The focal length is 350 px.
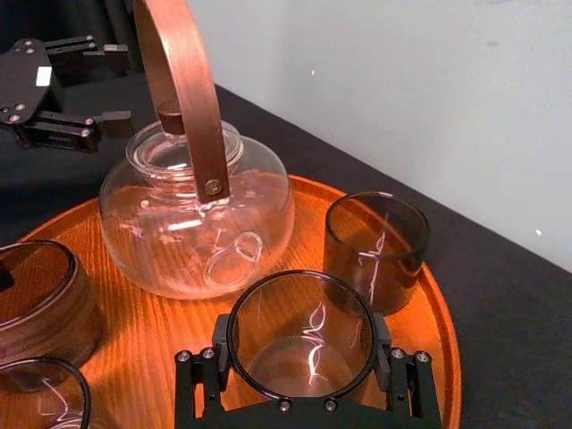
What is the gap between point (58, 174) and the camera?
0.399 m

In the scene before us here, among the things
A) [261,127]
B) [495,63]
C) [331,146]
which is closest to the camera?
[495,63]

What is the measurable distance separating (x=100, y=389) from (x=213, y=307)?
0.270 ft

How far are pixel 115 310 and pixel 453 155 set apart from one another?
12.55 inches

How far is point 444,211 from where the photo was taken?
343 millimetres

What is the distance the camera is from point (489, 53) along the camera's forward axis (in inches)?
10.81

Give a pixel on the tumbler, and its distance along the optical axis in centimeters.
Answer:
(305,330), 19.8 centimeters

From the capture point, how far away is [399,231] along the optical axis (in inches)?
9.76

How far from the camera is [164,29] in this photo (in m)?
0.171

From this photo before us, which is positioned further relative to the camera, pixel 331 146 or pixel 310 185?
pixel 331 146

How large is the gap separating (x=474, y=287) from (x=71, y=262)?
278 millimetres

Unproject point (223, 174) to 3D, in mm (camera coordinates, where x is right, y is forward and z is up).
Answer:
(-37, 203, 26)

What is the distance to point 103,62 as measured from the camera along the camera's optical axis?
287mm

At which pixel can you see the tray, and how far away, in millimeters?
[134, 330], 237 millimeters

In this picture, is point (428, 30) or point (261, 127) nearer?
point (428, 30)

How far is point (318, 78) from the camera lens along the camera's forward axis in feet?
1.439

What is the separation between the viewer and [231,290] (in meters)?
0.238

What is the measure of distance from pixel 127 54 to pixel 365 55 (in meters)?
0.232

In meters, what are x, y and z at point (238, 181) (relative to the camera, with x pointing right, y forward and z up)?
(-0.033, 0.231, 0.025)
